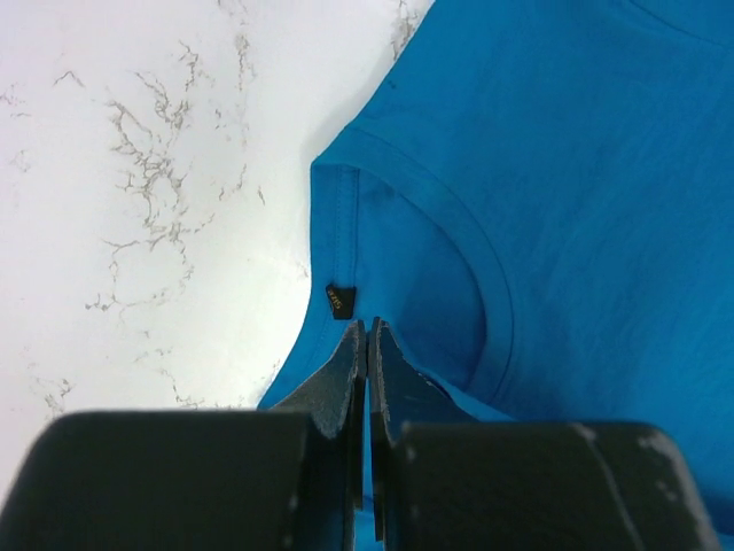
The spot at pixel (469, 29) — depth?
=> 0.202 meters or so.
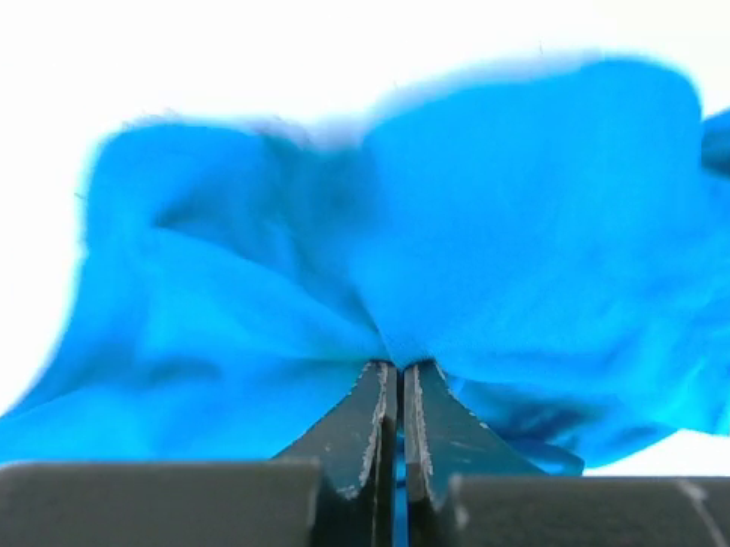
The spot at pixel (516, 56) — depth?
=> 0.245 meters or so.
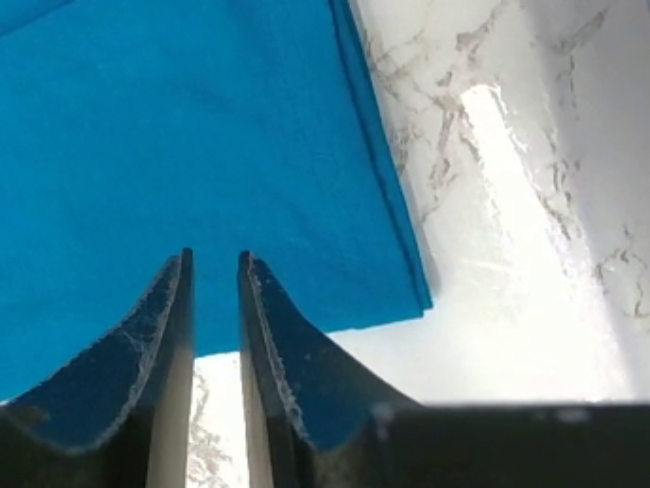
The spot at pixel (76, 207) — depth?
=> 0.238 meters or so.
